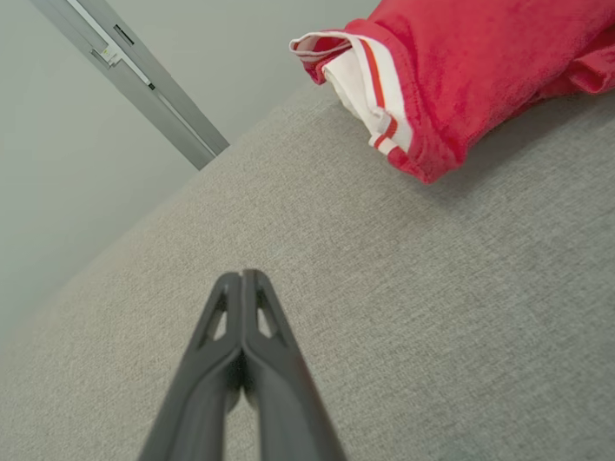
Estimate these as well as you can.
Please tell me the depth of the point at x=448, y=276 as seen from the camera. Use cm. 20.0 centimeters.
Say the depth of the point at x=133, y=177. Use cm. 72.7 centimeters.
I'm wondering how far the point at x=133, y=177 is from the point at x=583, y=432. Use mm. 720 millimeters.
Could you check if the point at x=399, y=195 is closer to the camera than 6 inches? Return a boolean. False
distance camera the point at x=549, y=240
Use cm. 19.0 centimeters.
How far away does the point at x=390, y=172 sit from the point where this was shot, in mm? 261 millimeters.
